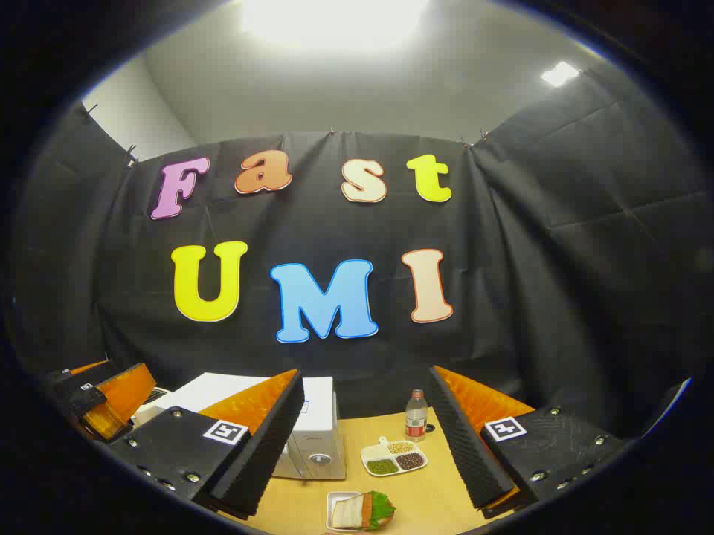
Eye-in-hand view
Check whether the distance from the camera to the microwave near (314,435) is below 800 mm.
Yes.
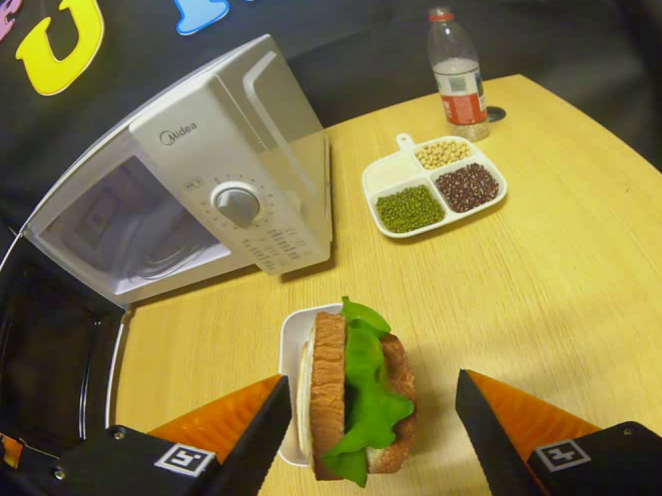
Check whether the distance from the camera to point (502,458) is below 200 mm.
Yes.
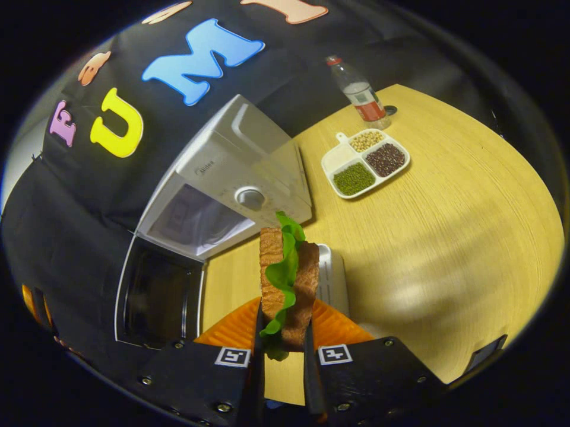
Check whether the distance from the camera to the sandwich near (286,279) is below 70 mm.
No.
